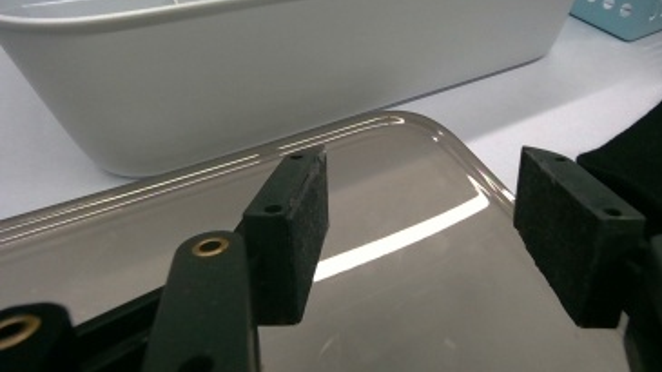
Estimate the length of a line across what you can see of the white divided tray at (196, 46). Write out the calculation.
Real span ≈ 27.1 cm
Edges: (11, 56), (537, 56)
Span in pixels = 537 - 11 = 526 px
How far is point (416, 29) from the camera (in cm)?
19.5
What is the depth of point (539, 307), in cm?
14.6
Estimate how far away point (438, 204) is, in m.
0.179
